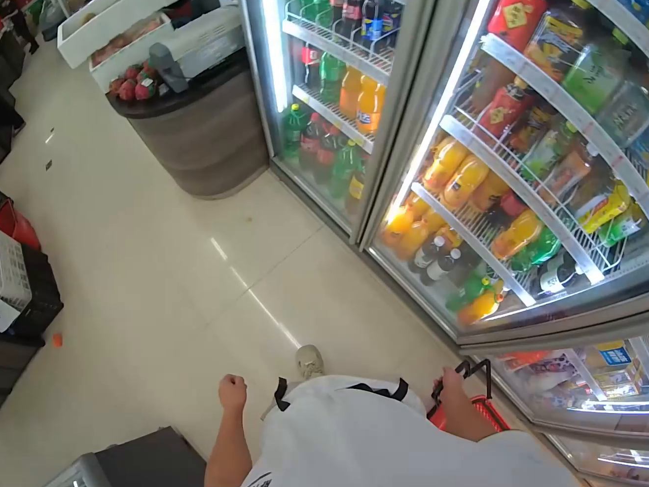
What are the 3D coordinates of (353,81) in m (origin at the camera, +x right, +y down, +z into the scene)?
(0.104, -0.574, 0.963)

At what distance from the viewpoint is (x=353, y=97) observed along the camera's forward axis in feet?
3.286

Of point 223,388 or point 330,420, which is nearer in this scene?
point 330,420

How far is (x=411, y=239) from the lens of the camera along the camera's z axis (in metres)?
1.192

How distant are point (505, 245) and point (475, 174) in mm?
264

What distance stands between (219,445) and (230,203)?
1374 millimetres

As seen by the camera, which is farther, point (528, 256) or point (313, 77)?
point (313, 77)

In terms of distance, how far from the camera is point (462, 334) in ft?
3.965

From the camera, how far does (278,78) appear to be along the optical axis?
3.613 feet

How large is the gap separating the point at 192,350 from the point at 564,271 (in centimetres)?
164.9

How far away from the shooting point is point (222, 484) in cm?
37.4

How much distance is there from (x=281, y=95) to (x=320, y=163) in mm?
363

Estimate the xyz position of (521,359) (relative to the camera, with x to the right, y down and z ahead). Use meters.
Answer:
(0.881, 0.530, 1.080)

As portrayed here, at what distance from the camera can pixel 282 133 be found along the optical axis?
138.4 cm

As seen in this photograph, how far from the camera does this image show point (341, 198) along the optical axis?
1393 mm

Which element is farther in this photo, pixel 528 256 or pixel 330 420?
pixel 528 256

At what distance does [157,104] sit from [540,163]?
1.278m

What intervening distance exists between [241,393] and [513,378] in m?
1.271

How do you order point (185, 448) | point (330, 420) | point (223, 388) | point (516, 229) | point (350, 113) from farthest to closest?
point (185, 448) → point (350, 113) → point (516, 229) → point (223, 388) → point (330, 420)

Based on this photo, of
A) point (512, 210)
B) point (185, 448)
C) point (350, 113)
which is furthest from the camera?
point (185, 448)

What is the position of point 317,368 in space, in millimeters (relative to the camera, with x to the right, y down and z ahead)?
(-32, 572, 1308)

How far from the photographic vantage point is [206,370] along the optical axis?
1.403 metres

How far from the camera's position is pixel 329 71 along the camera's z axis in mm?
1006
